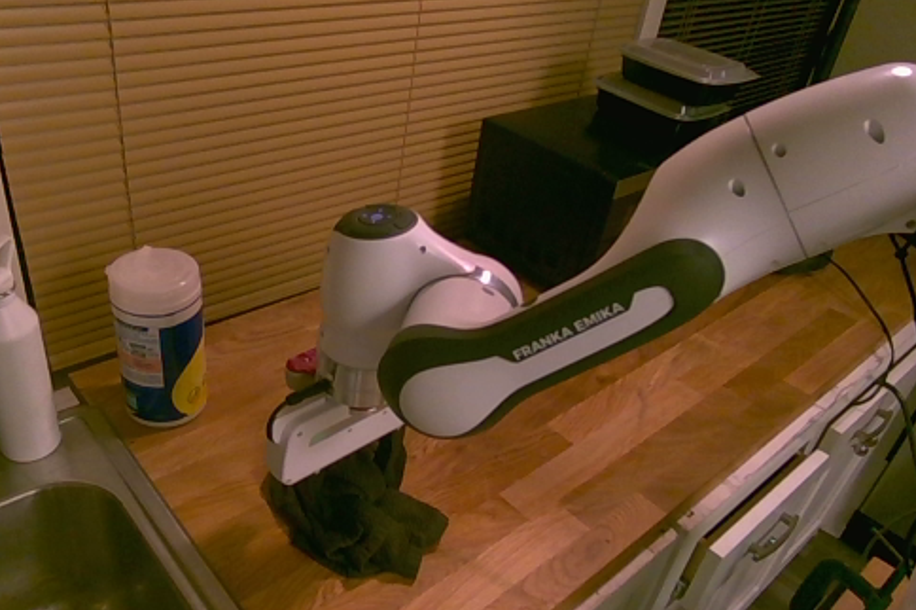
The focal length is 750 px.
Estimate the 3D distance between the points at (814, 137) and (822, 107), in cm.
2.2
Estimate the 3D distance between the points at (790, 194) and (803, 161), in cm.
2.1
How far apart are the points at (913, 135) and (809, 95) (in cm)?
6.6
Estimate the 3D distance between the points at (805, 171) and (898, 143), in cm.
5.1
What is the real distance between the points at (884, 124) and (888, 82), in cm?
2.9
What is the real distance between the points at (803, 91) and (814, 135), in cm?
4.3
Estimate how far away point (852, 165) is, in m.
0.47
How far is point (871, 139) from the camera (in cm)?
46.4
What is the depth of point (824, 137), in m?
0.47
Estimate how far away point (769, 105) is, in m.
0.52
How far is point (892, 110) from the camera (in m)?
0.46
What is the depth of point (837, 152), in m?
0.47
